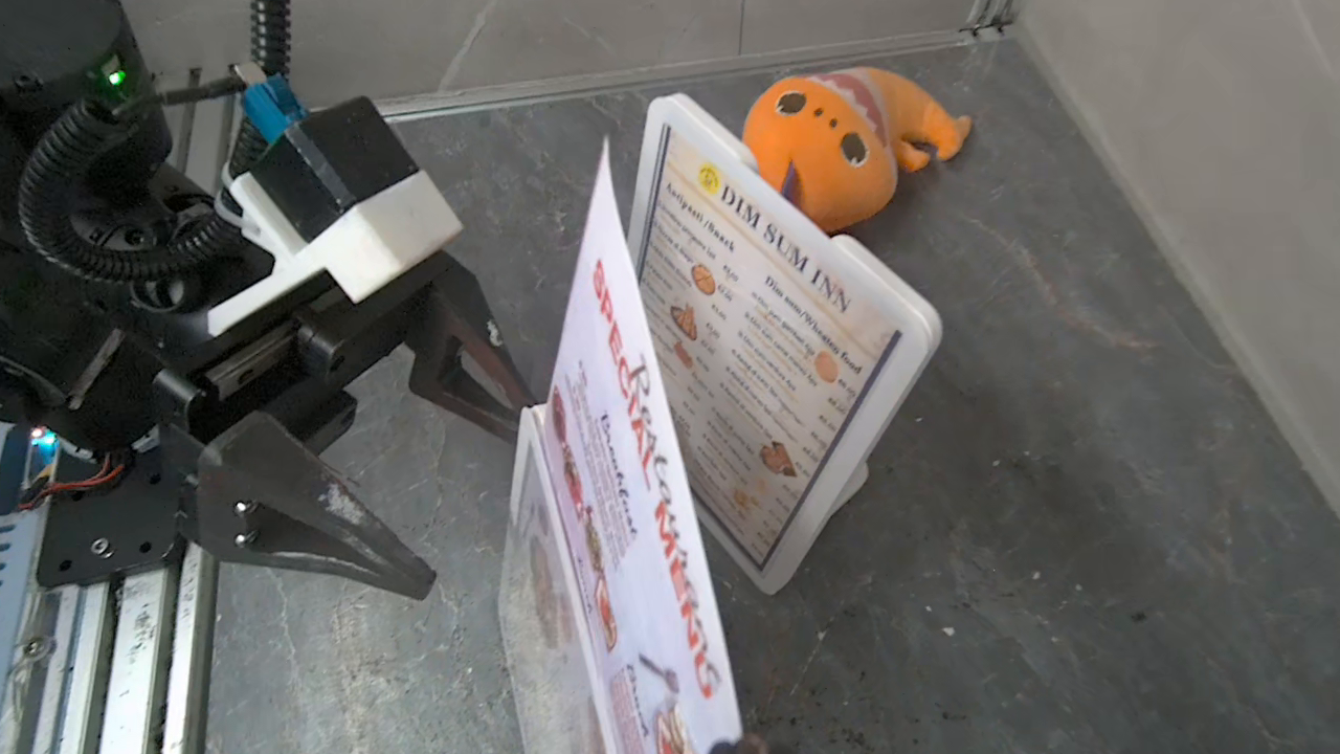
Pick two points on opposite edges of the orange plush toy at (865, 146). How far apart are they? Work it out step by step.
Actual span ≈ 9.6 cm
Edge pixels: (814, 76), (895, 187)
Apparent span = √((895 − 814)² + (187 − 76)²) = 137 px
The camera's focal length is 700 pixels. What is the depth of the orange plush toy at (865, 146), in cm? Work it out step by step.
Distance from the camera = focal length × actual span / apparent span = 700 × 9.6 / 137 = 49.1 cm
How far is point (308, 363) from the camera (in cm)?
26.1
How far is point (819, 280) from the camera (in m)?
0.295
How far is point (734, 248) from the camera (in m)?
0.323
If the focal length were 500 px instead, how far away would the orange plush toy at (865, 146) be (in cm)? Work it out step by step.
Distance from the camera = focal length × actual span / apparent span = 500 × 9.6 / 137 = 35.0 cm
